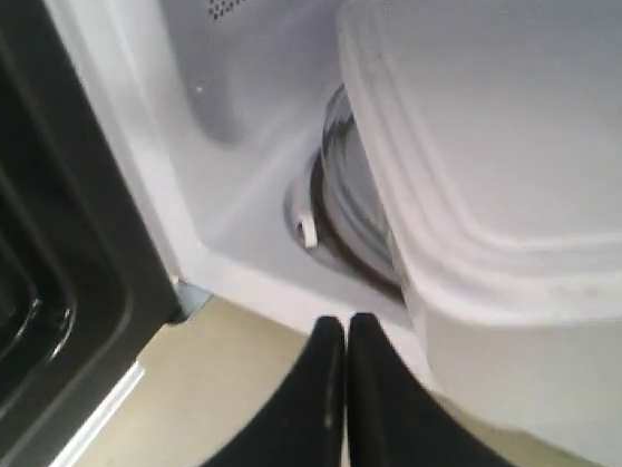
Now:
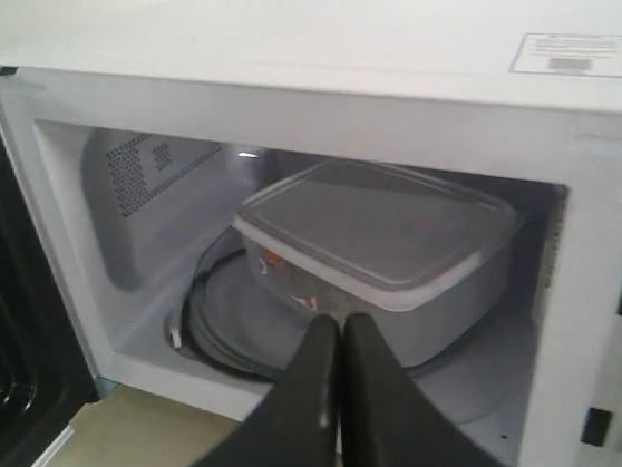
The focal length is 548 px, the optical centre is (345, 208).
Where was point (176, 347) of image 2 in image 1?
[309, 246]
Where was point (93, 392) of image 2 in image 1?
[174, 310]
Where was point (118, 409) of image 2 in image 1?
[213, 330]
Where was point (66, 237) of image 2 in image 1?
[105, 17]
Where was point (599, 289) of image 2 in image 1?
out of view
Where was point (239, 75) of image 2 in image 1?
out of view
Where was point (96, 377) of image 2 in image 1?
[178, 281]
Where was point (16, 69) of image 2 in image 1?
out of view
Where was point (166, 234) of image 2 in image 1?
[279, 56]
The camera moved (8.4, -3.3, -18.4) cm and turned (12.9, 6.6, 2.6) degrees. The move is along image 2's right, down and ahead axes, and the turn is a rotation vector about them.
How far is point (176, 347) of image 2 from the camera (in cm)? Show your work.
In image 1: (309, 246)
Lens distortion: small
Without the rotation = (309, 246) rotated by (-12.9, -6.6, -2.6) degrees = (246, 379)
Shift in x = 246 - 176 = 70 px
Pixels from centre = 246 - 345 = -99 px
Depth = (focal length × move right - pixels from centre × move ahead) / shift = (548 × 8.4 - (-99) × (-18.4)) / 70 = (4603.2 - 1821.6) / 70 = 2781.6 / 70 = 39.7 cm
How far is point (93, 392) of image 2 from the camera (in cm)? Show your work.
In image 1: (174, 310)
Lens distortion: small
Without the rotation = (174, 310) rotated by (-12.9, -6.6, -2.6) degrees = (94, 464)
Shift in y = 464 - 392 = 72 px
Pixels from centre = 464 - 208 = 256 px
Depth = (focal length × move down - pixels from centre × move ahead) / shift = (548 × (-3.3) - 256 × (-18.4)) / 72 = (-1808.4 - (-4710.4)) / 72 = 2902 / 72 = 40.3 cm
